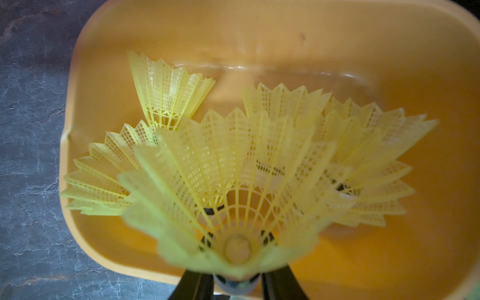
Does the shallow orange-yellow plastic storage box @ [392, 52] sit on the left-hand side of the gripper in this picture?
no
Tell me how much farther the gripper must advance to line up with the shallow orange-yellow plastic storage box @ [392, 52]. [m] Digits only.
0.070
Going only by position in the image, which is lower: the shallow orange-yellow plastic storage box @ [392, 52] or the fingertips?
the fingertips
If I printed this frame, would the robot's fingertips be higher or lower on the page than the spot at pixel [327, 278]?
higher
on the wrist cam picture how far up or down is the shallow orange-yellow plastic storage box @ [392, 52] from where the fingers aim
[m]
up 0.090
